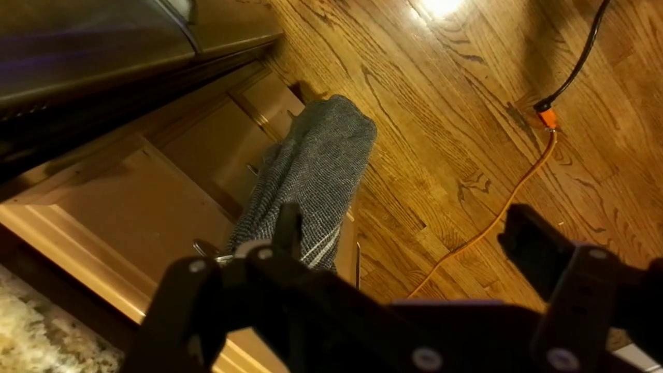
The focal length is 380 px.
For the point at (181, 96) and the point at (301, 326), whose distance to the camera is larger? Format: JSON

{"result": "point at (181, 96)"}

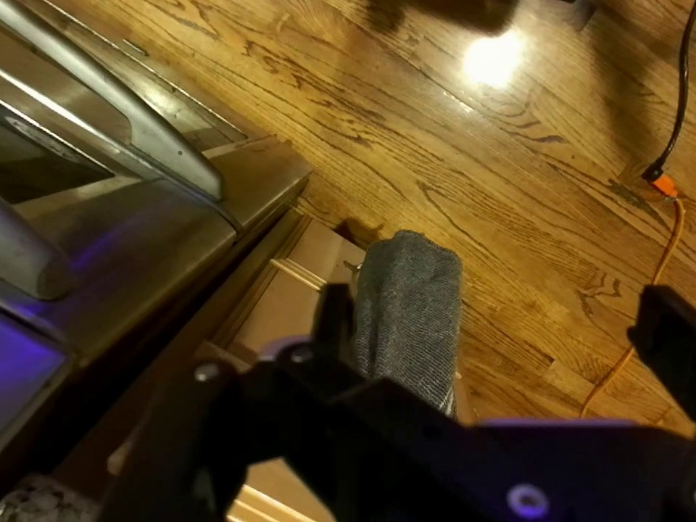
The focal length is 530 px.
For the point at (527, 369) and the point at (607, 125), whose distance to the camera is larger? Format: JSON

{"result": "point at (527, 369)"}

